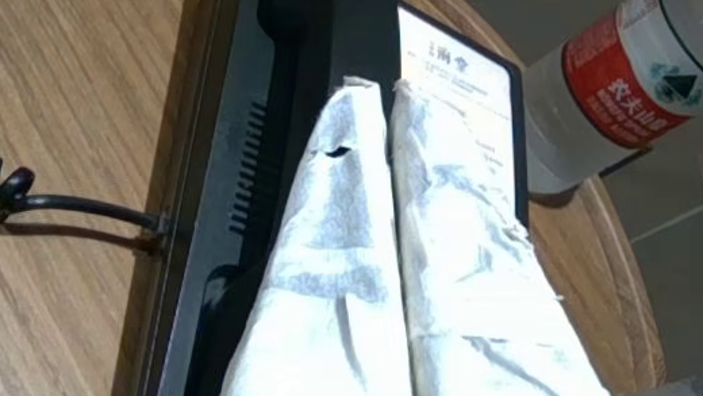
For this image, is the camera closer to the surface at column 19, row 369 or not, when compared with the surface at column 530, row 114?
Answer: yes
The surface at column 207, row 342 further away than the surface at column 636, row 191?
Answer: no
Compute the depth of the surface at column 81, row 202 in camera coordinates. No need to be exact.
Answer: approximately 30 cm
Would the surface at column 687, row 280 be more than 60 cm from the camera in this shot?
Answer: yes
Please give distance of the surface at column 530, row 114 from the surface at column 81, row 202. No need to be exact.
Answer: approximately 24 cm
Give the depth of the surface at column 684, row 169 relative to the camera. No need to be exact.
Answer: approximately 104 cm
